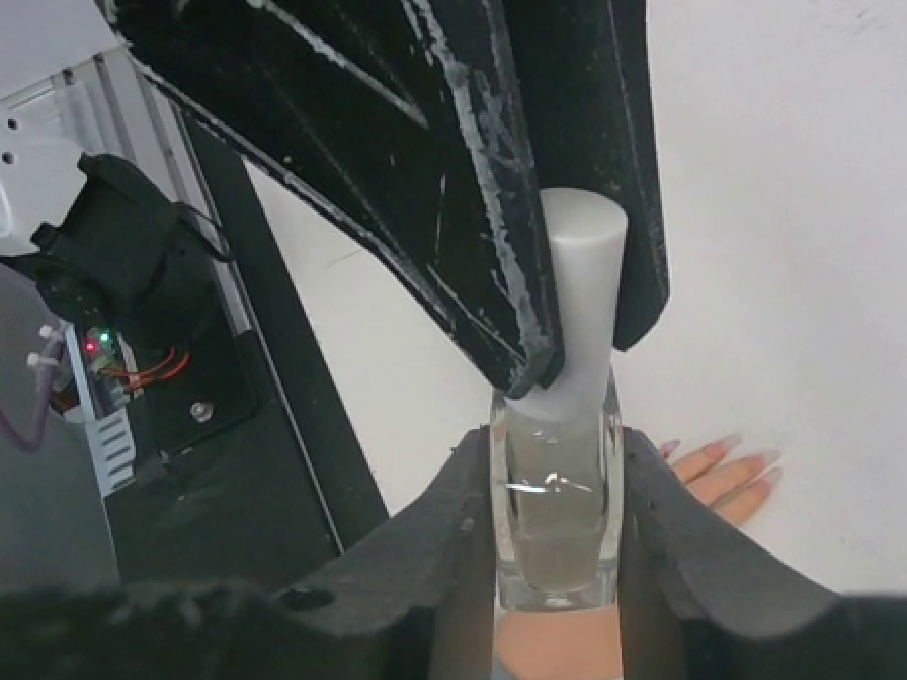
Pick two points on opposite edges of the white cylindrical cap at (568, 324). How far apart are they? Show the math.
Physical size: about 3.4 cm
Opposite edges: (553, 422), (589, 192)
Size in pixels = sqrt((589 - 553)^2 + (422 - 192)^2) = 233 px
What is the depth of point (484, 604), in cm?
11.1
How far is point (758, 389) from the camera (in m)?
0.484
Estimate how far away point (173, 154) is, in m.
0.640
